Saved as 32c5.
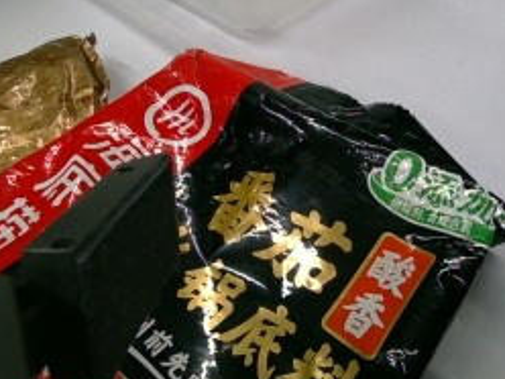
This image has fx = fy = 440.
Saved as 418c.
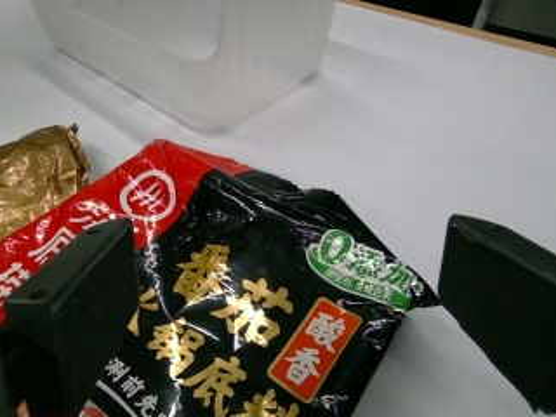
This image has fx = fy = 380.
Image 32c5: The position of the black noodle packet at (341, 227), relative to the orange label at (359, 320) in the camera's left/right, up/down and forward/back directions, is 0 cm left, 2 cm up and 1 cm forward.
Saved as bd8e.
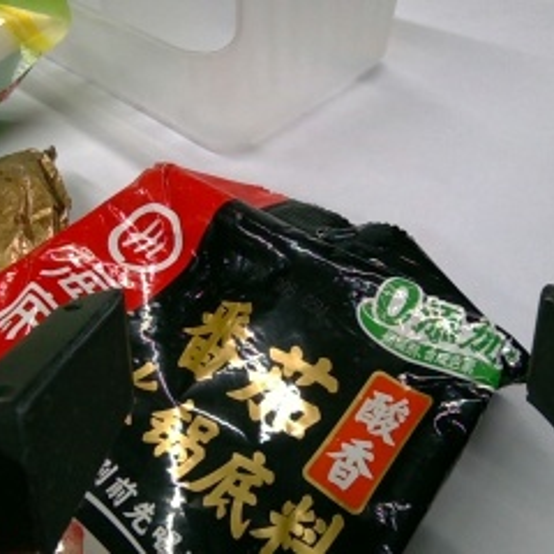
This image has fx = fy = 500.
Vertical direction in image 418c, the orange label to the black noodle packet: up.
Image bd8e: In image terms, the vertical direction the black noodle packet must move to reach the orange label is down.
